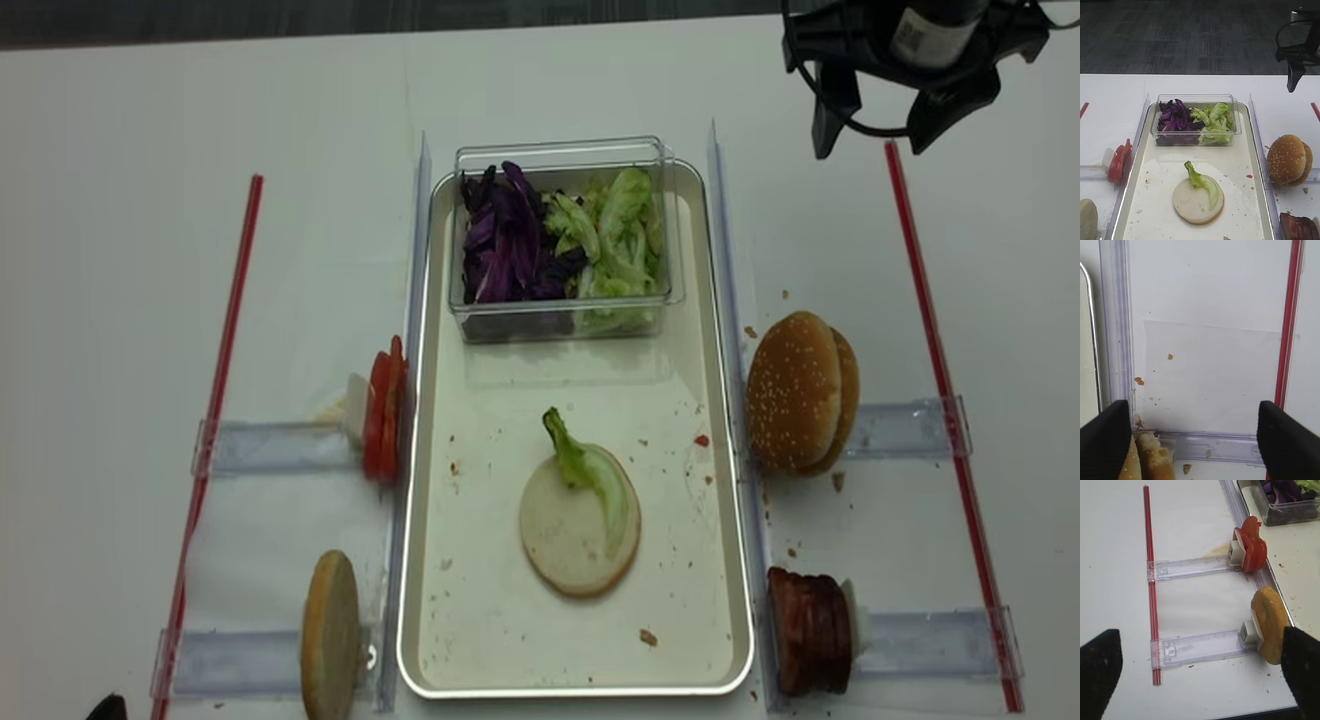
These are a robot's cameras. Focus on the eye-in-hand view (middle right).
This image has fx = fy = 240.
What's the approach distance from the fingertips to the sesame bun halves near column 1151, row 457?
6.5 cm.
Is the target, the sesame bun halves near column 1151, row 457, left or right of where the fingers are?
Left.
